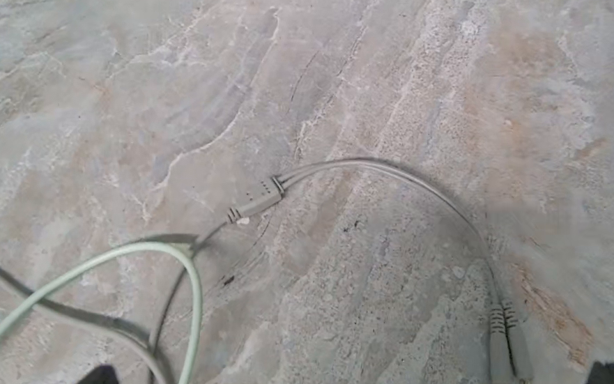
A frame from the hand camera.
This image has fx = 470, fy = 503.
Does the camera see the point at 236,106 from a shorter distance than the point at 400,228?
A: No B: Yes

A: No

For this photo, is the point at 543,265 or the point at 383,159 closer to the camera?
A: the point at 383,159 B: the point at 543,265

B: the point at 543,265

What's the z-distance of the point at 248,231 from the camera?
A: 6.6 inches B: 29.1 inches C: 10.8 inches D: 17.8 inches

C: 10.8 inches

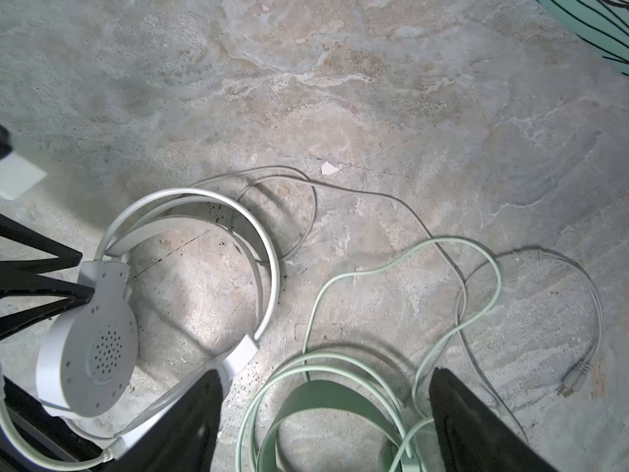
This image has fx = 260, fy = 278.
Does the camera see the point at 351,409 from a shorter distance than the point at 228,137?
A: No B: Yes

B: Yes

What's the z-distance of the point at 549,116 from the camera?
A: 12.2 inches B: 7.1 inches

A: 12.2 inches

